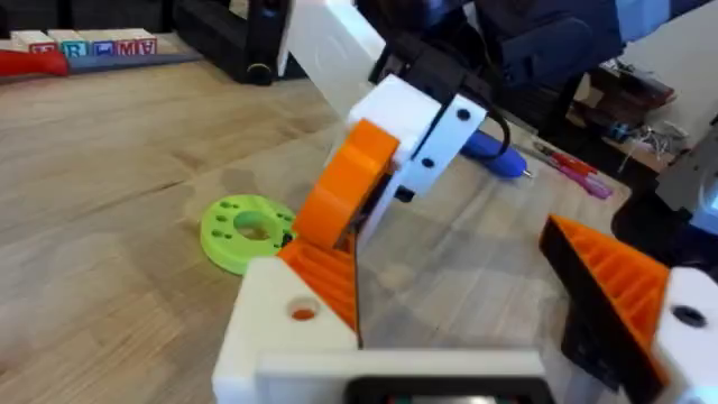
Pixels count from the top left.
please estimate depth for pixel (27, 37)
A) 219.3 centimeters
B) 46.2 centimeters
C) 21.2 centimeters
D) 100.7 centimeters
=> B
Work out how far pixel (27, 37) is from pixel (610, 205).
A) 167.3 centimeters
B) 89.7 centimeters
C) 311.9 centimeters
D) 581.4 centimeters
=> B
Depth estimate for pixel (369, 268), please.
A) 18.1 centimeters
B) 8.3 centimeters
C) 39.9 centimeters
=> C
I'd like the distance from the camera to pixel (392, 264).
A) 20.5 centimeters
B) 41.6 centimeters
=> B
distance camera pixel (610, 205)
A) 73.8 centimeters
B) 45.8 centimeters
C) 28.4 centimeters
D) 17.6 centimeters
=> A
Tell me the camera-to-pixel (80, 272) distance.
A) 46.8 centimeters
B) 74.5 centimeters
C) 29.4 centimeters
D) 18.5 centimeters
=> C
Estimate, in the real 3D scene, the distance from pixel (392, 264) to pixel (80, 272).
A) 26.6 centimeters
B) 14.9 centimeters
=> A
